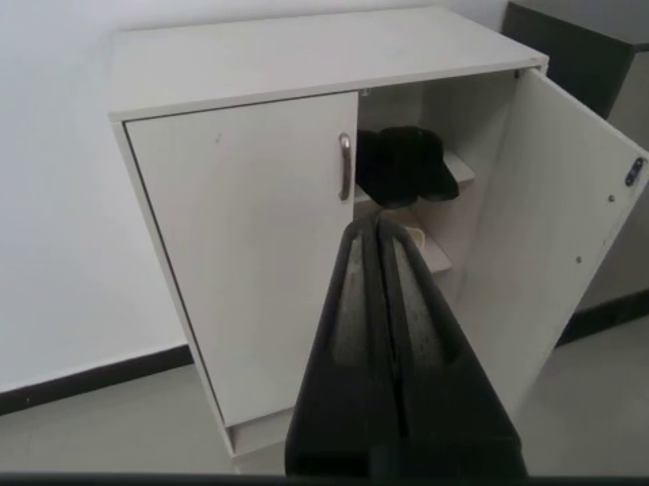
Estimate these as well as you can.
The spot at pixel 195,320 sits 62 cm from the camera.
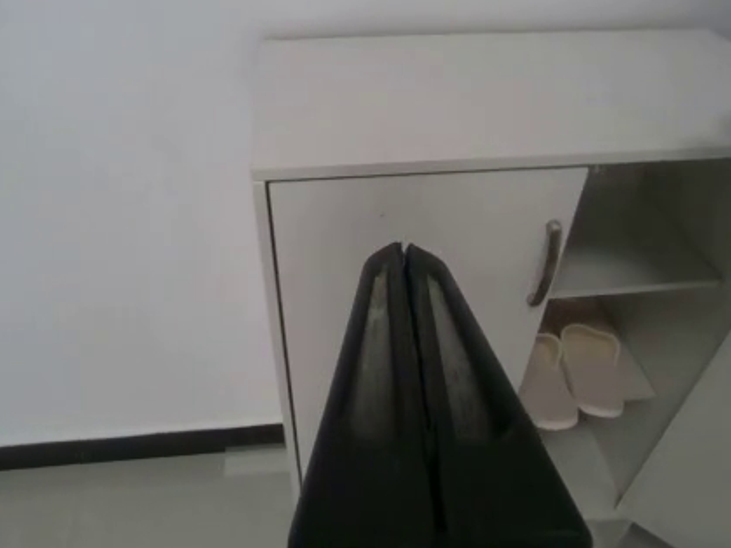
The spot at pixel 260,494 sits 103 cm from the camera.
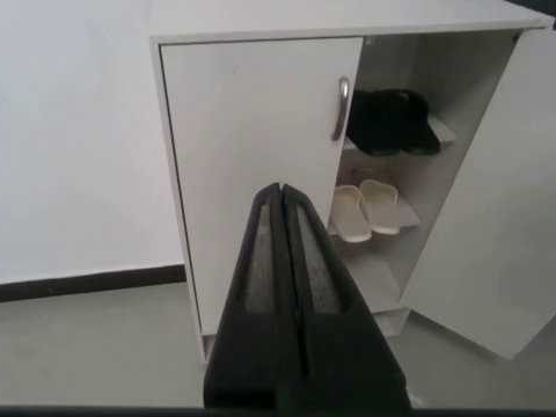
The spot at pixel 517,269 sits 74 cm from the camera.
